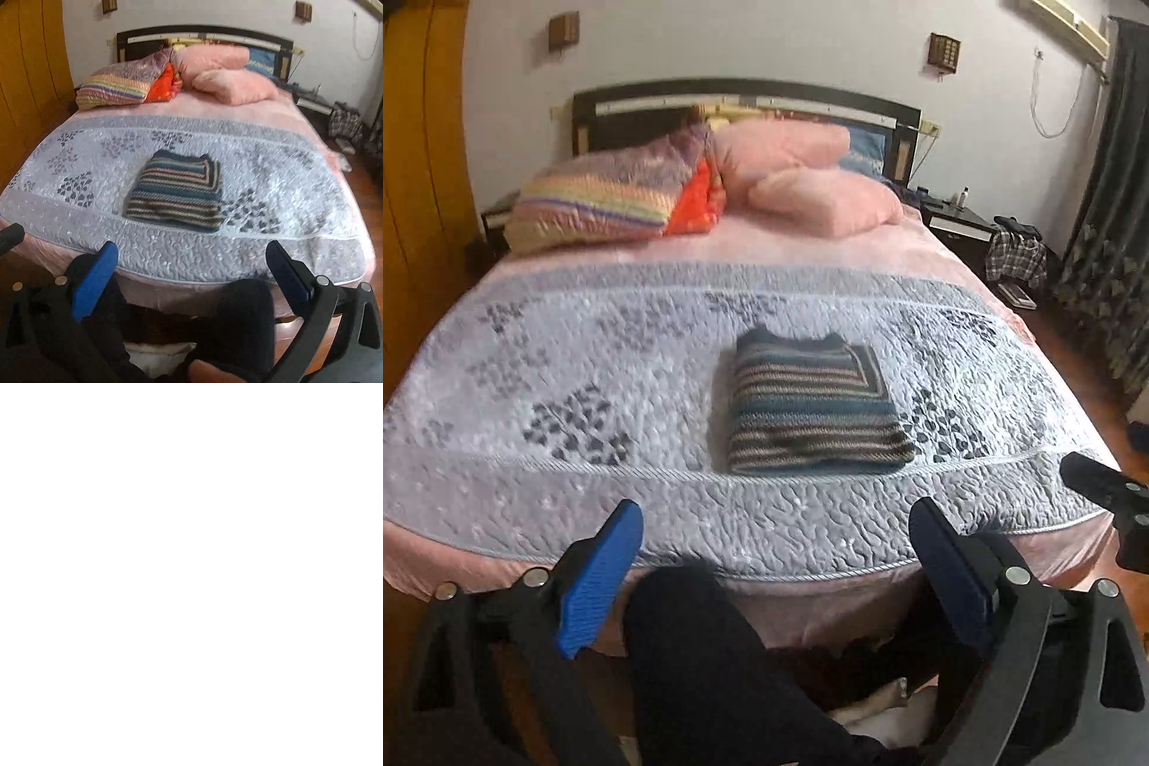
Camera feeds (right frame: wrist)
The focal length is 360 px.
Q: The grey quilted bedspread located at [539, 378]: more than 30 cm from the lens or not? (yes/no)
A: yes
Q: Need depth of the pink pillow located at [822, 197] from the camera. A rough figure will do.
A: Estimated at 107 cm.
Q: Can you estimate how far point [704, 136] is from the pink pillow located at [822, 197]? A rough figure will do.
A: It's about 49 cm.
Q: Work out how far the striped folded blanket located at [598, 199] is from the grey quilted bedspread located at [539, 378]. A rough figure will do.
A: It comes to 60 cm.
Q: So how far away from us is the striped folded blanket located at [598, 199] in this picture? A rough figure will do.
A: Around 87 cm.
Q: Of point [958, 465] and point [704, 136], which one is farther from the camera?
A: Point [704, 136], by depth.
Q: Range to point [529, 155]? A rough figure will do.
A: Its depth is about 158 cm.
